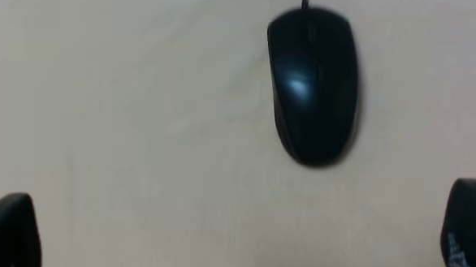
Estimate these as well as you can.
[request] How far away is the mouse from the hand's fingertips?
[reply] Approx. 21.3 centimetres.
